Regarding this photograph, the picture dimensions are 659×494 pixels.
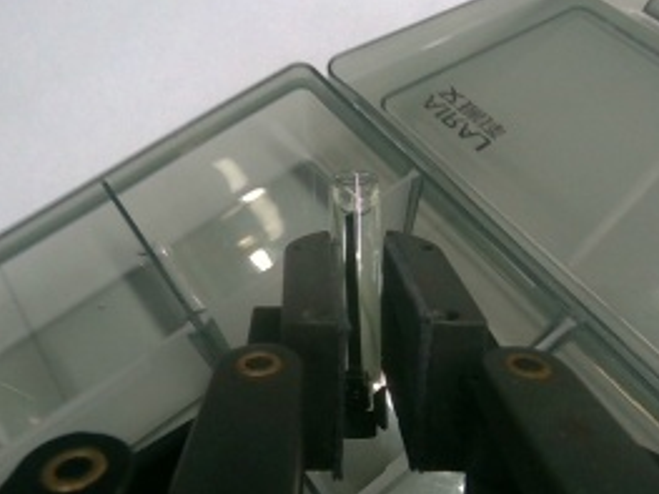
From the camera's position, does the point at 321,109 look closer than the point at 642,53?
Yes

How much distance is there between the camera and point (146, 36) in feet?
0.721

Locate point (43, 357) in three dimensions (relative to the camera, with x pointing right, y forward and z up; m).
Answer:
(-0.084, 0.155, -0.032)

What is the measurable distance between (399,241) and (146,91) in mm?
147

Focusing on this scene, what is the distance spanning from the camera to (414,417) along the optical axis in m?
0.078

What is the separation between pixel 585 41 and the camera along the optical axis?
8.28 inches

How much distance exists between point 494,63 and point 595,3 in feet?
0.182

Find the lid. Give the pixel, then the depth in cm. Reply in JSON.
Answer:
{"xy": [605, 141], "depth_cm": 18.8}

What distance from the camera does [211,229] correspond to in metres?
0.176

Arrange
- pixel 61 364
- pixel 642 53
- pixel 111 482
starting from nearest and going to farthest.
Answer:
pixel 111 482, pixel 61 364, pixel 642 53

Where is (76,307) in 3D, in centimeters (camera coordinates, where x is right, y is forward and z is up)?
(-7.7, 16.2, -1.8)

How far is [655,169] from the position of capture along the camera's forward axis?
18.2 centimetres

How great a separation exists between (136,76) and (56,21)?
0.052 metres

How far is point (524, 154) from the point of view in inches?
7.29

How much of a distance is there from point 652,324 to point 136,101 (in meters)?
0.187

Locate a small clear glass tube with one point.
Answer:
(359, 216)

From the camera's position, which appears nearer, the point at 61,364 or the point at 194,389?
the point at 194,389

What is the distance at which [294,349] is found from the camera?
3.01 inches

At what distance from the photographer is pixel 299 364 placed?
0.232ft
